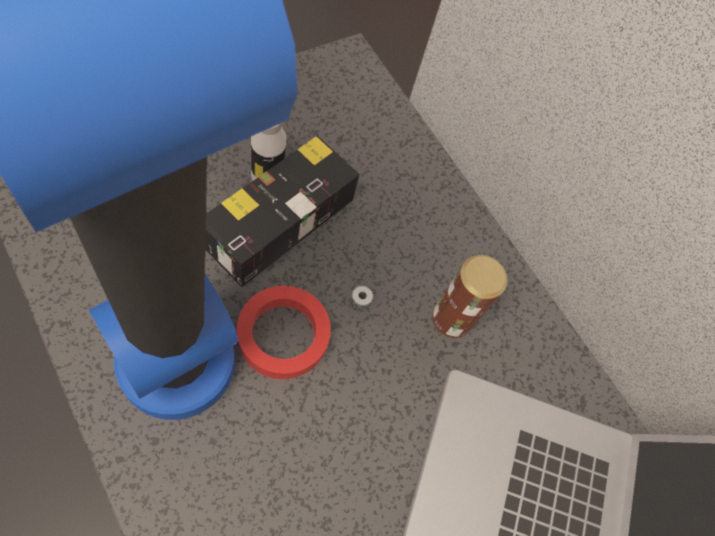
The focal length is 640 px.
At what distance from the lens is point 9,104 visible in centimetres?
19.0

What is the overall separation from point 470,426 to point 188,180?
1.817 feet

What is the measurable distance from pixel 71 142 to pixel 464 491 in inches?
24.73

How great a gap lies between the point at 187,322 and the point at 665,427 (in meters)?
0.829

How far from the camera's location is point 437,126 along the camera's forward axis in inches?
49.17

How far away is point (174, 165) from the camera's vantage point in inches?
9.72

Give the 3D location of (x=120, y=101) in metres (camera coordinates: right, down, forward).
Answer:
(-0.076, -0.053, 0.207)

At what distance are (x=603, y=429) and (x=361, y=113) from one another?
0.542m

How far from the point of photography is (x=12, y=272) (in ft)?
4.980

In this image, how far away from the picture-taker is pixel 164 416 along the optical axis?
27.65 inches

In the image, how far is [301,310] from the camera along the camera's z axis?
2.607 feet

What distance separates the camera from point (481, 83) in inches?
42.40

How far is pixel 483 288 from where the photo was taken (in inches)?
27.49

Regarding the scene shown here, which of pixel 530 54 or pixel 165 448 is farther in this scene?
pixel 530 54

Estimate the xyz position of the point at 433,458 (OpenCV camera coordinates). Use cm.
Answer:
(8.6, 21.6, 73.1)

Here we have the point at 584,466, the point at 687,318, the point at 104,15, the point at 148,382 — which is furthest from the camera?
the point at 687,318

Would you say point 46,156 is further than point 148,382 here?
No
